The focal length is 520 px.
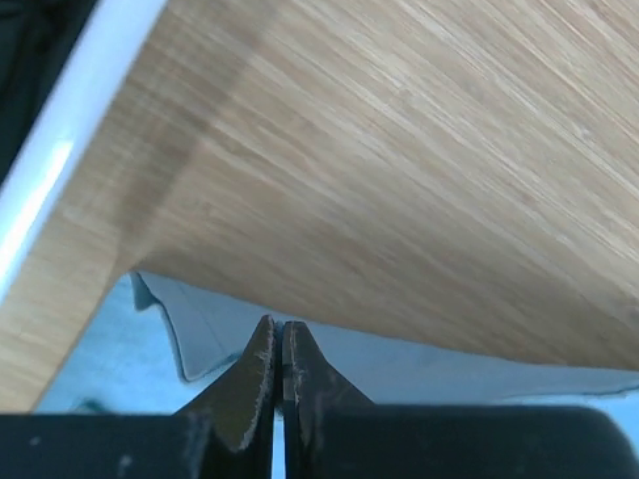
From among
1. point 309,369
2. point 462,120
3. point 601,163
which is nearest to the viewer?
point 309,369

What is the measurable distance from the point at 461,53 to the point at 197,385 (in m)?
0.220

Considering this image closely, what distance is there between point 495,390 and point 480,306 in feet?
0.159

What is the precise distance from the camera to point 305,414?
7.9cm

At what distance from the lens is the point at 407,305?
0.964ft

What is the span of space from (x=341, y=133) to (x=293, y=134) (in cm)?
2.5

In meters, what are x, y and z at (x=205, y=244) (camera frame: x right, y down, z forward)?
(-0.059, 0.003, 0.262)

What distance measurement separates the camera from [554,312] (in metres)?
0.315

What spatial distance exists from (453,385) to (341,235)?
10.8cm

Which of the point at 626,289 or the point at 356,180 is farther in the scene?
the point at 626,289

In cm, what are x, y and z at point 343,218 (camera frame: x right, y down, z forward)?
(1.2, -1.1, 27.3)

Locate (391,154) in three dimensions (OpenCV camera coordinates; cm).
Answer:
(3.7, -4.4, 27.0)

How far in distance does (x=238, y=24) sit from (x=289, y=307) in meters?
0.143

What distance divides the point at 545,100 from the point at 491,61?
0.038 metres

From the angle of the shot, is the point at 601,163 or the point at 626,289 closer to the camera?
the point at 601,163

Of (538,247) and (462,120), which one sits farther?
(538,247)

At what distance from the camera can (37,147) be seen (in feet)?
0.464

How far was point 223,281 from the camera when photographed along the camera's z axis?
0.268 m

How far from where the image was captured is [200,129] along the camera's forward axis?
24.7 cm

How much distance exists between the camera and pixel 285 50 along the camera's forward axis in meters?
0.247

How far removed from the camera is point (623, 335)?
0.330 meters

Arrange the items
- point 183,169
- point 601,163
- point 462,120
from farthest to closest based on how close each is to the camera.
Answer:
point 601,163, point 462,120, point 183,169

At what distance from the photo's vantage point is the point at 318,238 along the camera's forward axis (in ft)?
0.896
